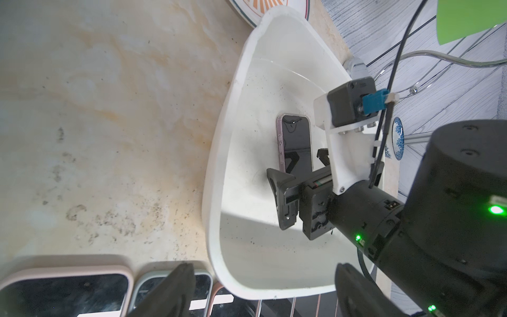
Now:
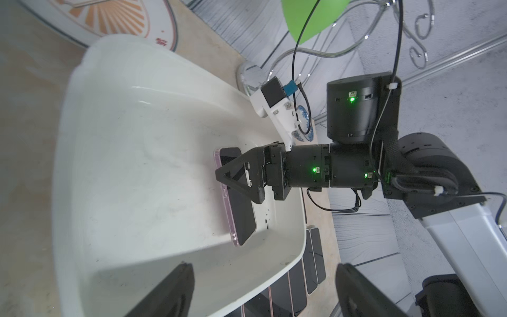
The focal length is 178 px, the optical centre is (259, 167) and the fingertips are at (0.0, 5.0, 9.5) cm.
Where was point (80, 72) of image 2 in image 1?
[255, 33]
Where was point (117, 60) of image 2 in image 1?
[274, 30]
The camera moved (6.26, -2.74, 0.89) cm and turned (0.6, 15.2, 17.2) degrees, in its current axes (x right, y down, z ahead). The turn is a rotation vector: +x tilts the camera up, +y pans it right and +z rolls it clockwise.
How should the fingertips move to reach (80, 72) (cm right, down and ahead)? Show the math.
Same point in image 1: (255, 33)
Lens distortion: small
Corrected for the turn = (255, 33) rotated by (-0.6, -15.2, -17.2) degrees = (164, 41)
Shift in x = 164 - 80 = 84 px
Pixels from centre = 164 - 259 = -95 px
Depth = (focal length × move right - pixels from centre × move ahead) / shift = (178 × 6.26 - (-95) × 0.89) / 84 = (1114.28 - (-84.55)) / 84 = 1198.83 / 84 = 14.3 cm
Right of the camera ≈ -14.4 cm
Down from the camera ≈ -7.2 cm
Offset = (right, down, depth) - fingertips = (-14.4, -7.2, 14.3) - (0.0, 5.0, 9.5) = (-14.4, -12.2, 4.8) cm
Would the fingertips close on that exact spot? no
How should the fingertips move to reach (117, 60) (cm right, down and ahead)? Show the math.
Same point in image 1: (274, 30)
Lens distortion: small
Corrected for the turn = (274, 30) rotated by (-0.6, -15.2, -17.2) degrees = (184, 36)
Shift in x = 184 - 117 = 67 px
Pixels from centre = 184 - 259 = -75 px
Depth = (focal length × move right - pixels from centre × move ahead) / shift = (178 × 6.26 - (-75) × 0.89) / 67 = (1114.28 - (-66.75)) / 67 = 1181.03 / 67 = 17.6 cm
Right of the camera ≈ -14.1 cm
Down from the camera ≈ -9.9 cm
Offset = (right, down, depth) - fingertips = (-14.1, -9.9, 17.6) - (0.0, 5.0, 9.5) = (-14.1, -14.9, 8.1) cm
Would the fingertips close on that exact spot? no
